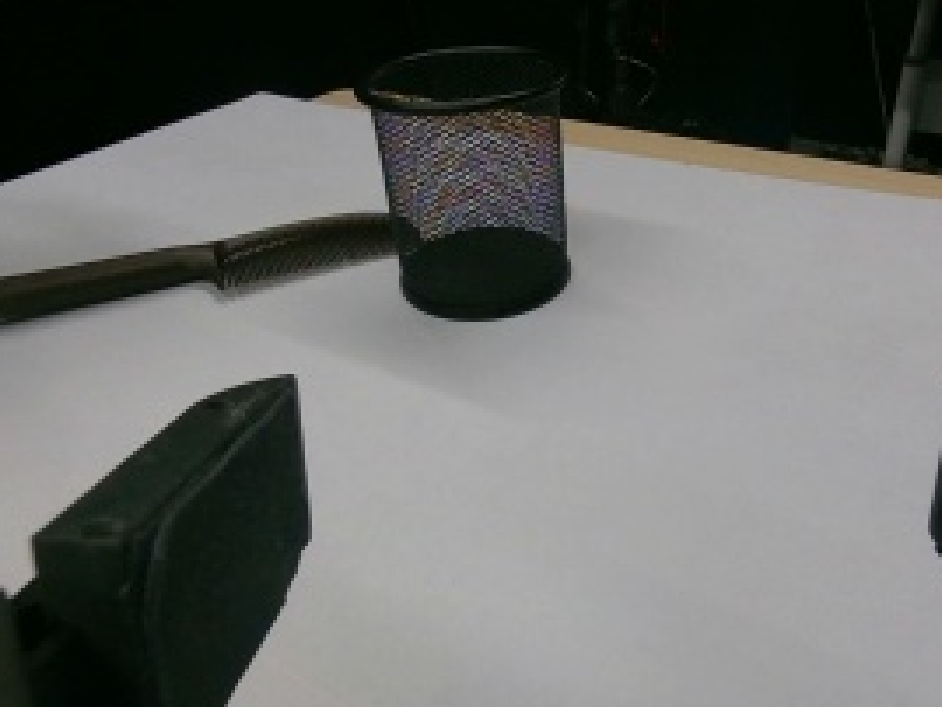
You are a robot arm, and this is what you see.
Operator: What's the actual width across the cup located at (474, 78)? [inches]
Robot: 2.9 inches, roughly.
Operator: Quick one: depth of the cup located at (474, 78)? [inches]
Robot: Roughly 13.5 inches.
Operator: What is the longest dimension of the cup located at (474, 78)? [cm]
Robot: Somewhere around 12.4 centimeters.
